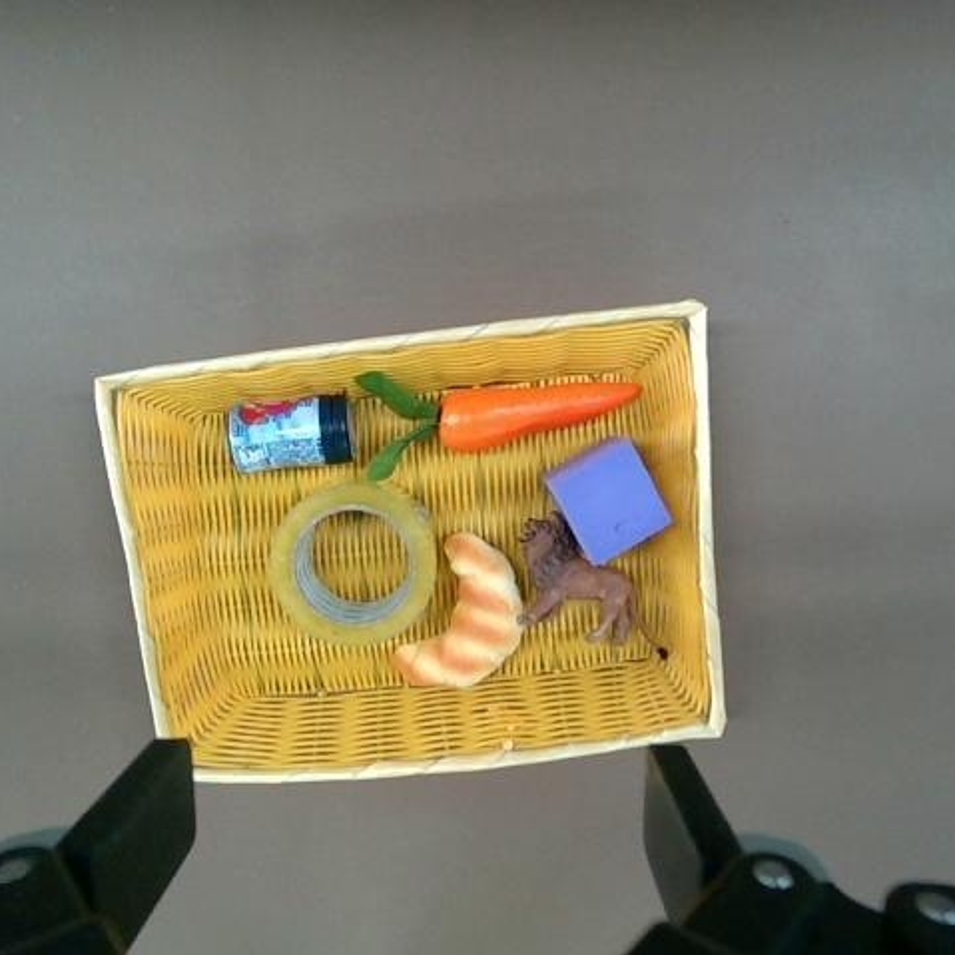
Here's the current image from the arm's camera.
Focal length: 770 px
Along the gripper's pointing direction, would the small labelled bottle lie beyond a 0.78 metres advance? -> No
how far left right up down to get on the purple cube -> Right 0.097 metres, up 0.014 metres
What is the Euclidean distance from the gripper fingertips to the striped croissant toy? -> Approximately 0.378 metres
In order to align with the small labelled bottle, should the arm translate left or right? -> Left
